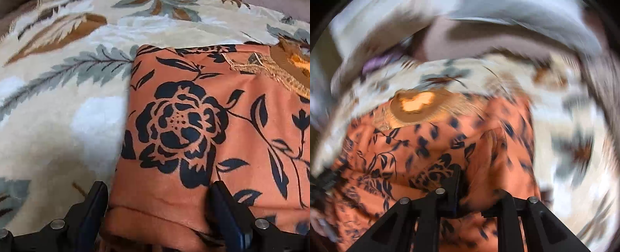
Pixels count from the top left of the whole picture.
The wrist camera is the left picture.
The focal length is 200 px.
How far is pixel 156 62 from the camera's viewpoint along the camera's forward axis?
0.17 m

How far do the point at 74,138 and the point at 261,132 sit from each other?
0.14m

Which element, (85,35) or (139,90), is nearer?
(139,90)

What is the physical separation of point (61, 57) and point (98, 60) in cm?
5.7

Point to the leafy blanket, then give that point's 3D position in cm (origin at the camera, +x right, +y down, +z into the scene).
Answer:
[33,111], at (-11.9, -1.6, 17.1)

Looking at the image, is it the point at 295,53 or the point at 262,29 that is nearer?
the point at 295,53

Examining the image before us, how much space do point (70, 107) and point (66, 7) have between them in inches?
11.29

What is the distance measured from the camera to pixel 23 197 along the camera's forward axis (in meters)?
0.12

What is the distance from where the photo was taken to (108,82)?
18.9 cm

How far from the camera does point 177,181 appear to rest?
0.10 metres

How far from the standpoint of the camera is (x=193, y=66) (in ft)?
0.57

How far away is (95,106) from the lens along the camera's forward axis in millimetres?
171

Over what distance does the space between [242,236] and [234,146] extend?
7.5cm

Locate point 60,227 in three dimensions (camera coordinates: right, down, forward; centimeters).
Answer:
(-3.9, 4.1, 6.8)

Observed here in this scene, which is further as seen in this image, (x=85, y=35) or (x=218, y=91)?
(x=85, y=35)

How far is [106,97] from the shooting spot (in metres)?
0.18

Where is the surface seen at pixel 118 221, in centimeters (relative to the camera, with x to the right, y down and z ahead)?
(-1.9, 4.8, 9.2)

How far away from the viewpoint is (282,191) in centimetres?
11.0
